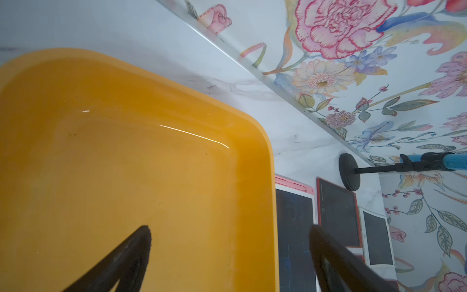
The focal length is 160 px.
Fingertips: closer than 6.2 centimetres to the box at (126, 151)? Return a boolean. false
